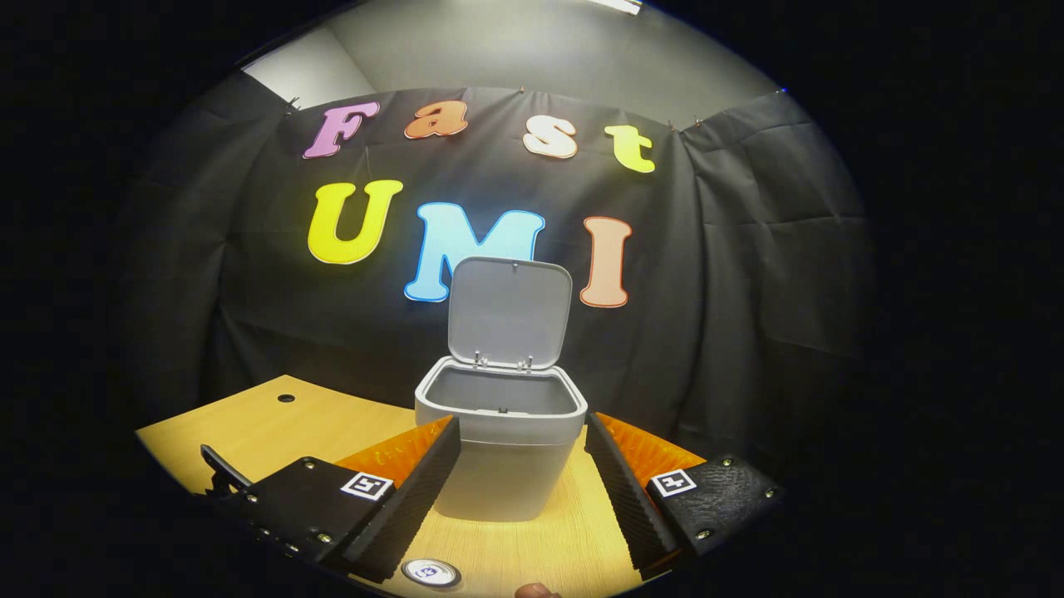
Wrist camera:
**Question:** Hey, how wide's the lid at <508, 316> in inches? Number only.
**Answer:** 7.7

